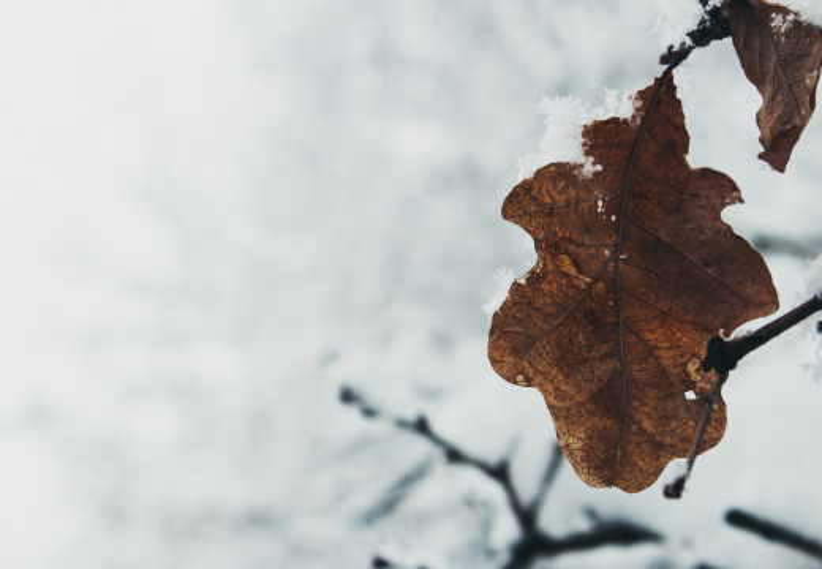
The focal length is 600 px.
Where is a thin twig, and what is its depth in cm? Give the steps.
Position in the image: (697, 438)
Edges: (672, 497), (724, 372)
Size in the image = √((724 − 672)² + (497 − 372)²) = 135 px
True size ≈ 2.7 cm
Depth = focal length × true size ÷ size in the image = 600 × 2.7 ÷ 135 = 12.0 cm
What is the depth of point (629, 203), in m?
0.163
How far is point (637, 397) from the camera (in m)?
0.169
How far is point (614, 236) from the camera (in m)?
0.164
